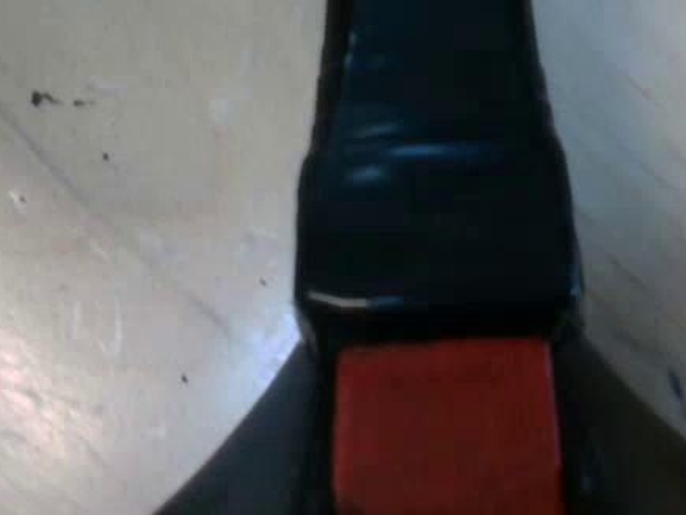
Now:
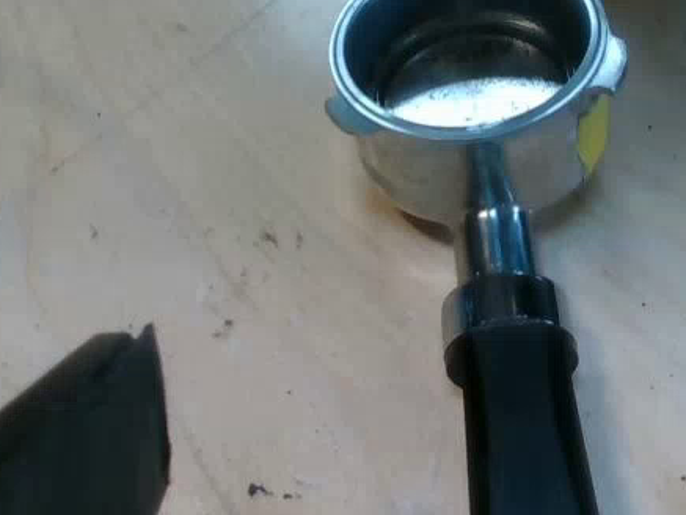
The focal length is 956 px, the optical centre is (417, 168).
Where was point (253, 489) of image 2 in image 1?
[37, 97]
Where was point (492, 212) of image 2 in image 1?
out of view
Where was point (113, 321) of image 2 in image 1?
out of view
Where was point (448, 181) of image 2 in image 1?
out of view
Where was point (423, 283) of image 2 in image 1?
out of view
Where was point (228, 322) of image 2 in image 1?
out of view
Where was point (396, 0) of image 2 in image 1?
out of view
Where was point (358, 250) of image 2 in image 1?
out of view
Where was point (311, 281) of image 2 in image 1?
out of view
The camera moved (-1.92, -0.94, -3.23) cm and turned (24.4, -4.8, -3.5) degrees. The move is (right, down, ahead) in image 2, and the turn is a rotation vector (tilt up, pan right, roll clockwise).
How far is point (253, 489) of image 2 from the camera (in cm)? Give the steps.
Match in image 1: (37, 97)
Lens distortion: small
With the camera's turn undone = (37, 97) rotated by (-24.4, 4.8, 3.5) degrees = (102, 492)
Shift in x = 102 - 253 = -151 px
Pixels from centre = 102 - 417 = -315 px
Depth = (focal length * move right - pixels from centre * move ahead) / shift = (956 * (-1.92) - (-315) * (-3.23)) / (-151) = (-1835.52 - 1017.45) / (-151) = -2852.97 / (-151) = 18.9 cm
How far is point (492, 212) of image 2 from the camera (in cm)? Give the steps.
Match in image 1: out of view, so can't triangulate
Depth ≈ 20.1 cm
